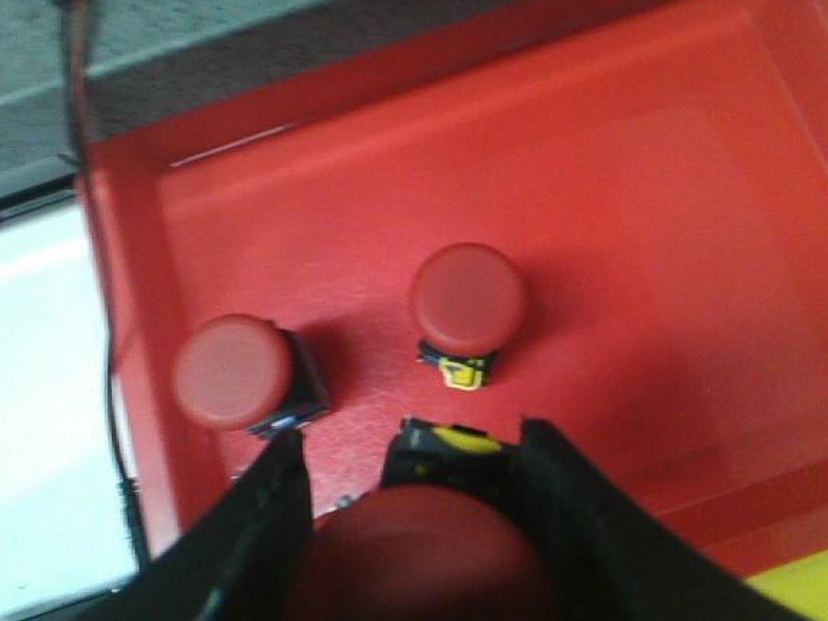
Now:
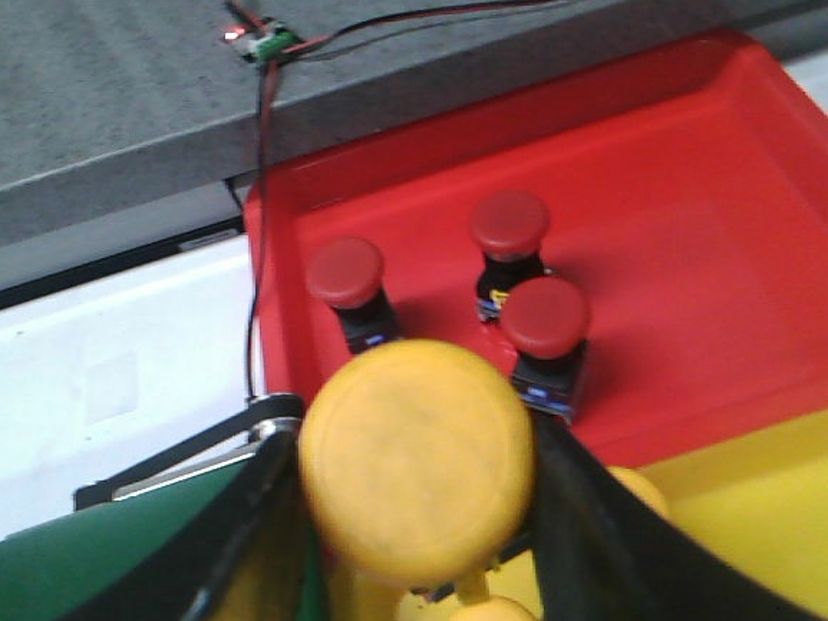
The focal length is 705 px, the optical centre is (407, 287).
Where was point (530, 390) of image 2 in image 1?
hidden
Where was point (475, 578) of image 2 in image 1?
on the gripper
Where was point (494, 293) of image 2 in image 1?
[444, 361]
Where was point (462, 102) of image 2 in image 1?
[390, 40]
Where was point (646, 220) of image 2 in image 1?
[635, 205]
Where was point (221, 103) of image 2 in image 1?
[3, 65]
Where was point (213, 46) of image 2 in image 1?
out of view
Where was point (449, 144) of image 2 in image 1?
[370, 78]
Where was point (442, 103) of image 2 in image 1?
[360, 45]
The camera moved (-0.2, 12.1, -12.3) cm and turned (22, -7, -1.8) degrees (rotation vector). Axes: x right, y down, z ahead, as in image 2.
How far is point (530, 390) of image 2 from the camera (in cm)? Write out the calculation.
Same point in image 1: hidden, so can't triangulate
Estimated depth: about 32.2 cm
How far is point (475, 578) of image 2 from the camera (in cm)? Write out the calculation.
Same point in image 1: it moves with the camera, so can't triangulate
Estimated depth: about 7.2 cm
